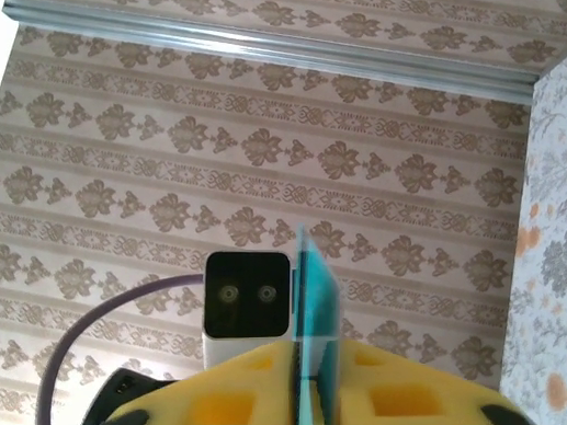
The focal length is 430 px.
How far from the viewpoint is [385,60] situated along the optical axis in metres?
0.723

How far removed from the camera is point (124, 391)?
0.255m

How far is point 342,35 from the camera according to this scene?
699mm

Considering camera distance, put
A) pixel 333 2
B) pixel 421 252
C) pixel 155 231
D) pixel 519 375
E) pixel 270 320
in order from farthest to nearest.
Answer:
pixel 155 231
pixel 421 252
pixel 333 2
pixel 519 375
pixel 270 320

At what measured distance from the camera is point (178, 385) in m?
0.072

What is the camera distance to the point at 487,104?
2.362ft

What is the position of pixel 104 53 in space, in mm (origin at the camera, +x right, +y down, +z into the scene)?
(-332, -297, 800)

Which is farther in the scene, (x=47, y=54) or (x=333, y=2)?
(x=47, y=54)

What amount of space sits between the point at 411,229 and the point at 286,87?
1.089ft

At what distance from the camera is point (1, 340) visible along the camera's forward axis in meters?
0.758

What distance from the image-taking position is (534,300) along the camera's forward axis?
0.546 meters

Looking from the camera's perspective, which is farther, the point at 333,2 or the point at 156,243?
the point at 156,243

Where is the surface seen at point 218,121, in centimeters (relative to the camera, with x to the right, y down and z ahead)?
(-11.4, -16.3, 76.4)

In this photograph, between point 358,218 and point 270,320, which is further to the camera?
point 358,218

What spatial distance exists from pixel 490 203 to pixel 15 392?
857 mm

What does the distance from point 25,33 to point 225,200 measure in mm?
510

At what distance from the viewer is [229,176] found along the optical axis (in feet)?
2.463

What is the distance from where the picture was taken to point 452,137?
721 millimetres

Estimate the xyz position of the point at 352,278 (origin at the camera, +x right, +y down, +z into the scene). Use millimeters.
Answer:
(115, 110, 711)

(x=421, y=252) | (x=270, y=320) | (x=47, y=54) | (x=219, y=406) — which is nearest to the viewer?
(x=219, y=406)

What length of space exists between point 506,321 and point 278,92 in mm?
545

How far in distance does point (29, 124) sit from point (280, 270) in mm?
770

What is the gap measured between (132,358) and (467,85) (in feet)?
2.394
